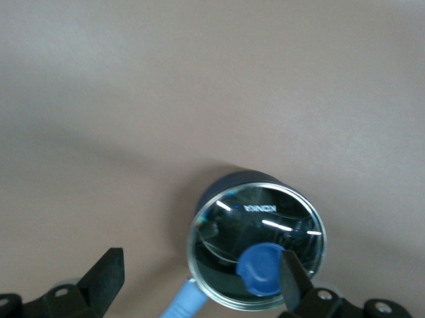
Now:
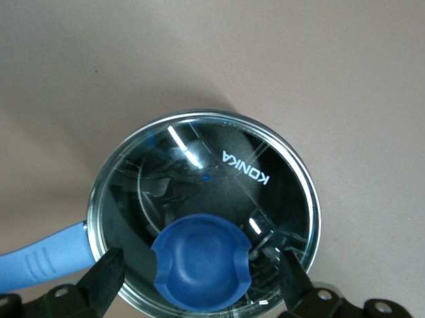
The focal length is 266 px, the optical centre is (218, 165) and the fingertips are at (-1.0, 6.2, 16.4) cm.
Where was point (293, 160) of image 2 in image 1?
[282, 188]
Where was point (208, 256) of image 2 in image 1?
[266, 263]
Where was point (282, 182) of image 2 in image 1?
[283, 203]
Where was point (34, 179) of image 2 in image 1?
[140, 268]
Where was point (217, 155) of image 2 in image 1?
[242, 209]
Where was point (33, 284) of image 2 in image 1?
out of view
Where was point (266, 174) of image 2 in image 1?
[272, 205]
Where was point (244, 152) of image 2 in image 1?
[255, 199]
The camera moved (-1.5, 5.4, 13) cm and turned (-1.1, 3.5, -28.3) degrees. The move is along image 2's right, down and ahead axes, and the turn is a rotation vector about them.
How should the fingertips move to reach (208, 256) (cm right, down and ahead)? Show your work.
Match in image 1: (266, 263)
Lens distortion: small
Without the rotation = (266, 263) rotated by (1.1, -3.5, 28.3) degrees = (200, 264)
Shift in x = 200 - 208 = -8 px, too small to triangulate
Estimated depth ≈ 14.0 cm
Right of the camera = (x - centre x) * depth / focal length = (208 - 218) * 14.0 / 266 = -0.5 cm
Down from the camera = (y - centre y) * depth / focal length = (256 - 165) * 14.0 / 266 = 4.8 cm
From the fingertips = (right, down, depth) - fingertips = (-0.5, 4.8, 14.0) - (-1.0, 6.2, 16.4) = (0.5, -1.4, -2.4) cm
Would closing now pinch that exact spot? maybe
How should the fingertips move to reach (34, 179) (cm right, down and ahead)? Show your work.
Match in image 1: (140, 268)
Lens distortion: small
Without the rotation = (140, 268) rotated by (1.1, -3.5, 28.3) degrees = (84, 211)
Shift in x = 84 - 34 = 50 px
Pixels from centre = 84 - 218 = -134 px
Depth = (focal length * move right - pixels from centre * move ahead) / shift = (266 * (-1.5) - (-134) * 13) / 50 = (-399 - (-1742)) / 50 = 1343 / 50 = 26.9 cm
Right of the camera ≈ -18.9 cm
Down from the camera ≈ 1.5 cm
From the fingertips = (right, down, depth) - fingertips = (-18.9, 1.5, 26.9) - (-1.0, 6.2, 16.4) = (-17.9, -4.7, 10.5) cm
Would closing now pinch that exact spot? no
